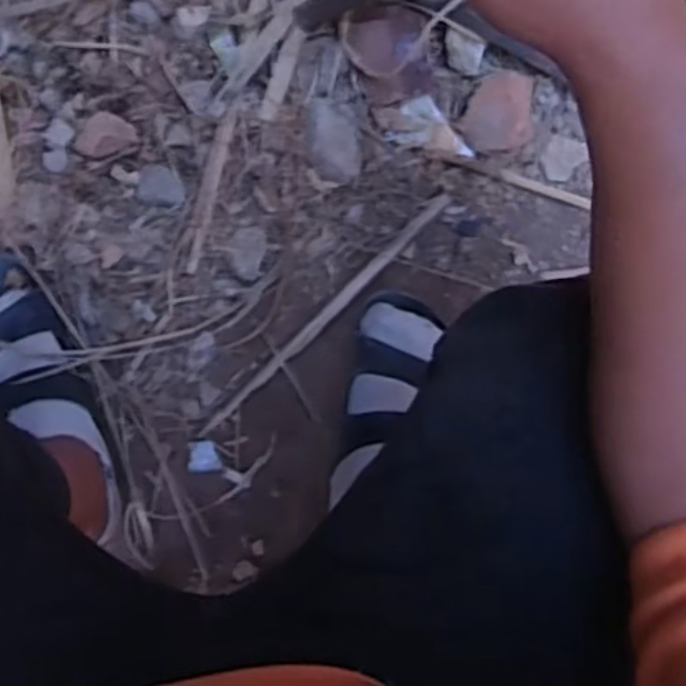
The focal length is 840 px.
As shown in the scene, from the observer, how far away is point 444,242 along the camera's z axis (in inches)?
32.12

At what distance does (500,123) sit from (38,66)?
424mm

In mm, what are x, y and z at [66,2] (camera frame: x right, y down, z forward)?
(-247, -304, 739)

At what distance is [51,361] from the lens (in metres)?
0.73

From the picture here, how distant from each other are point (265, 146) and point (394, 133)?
12.2 centimetres

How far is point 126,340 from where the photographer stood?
761mm

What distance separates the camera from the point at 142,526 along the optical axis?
0.80m

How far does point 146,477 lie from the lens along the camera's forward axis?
2.609ft

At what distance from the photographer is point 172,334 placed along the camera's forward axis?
30.51 inches

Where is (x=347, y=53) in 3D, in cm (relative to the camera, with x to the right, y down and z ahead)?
(0.4, -25.8, 74.4)

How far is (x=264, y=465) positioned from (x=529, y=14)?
56.0 centimetres

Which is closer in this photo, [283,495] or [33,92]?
[33,92]

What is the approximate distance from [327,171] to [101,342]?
0.26m

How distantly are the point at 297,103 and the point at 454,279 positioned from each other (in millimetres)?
226

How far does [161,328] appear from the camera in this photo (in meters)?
0.77

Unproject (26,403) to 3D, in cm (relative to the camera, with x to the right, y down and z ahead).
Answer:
(-27.1, 5.2, 72.0)

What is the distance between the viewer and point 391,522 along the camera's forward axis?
1.439ft

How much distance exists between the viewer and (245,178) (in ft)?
2.47

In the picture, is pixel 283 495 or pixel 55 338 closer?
pixel 55 338

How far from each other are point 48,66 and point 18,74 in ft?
0.10
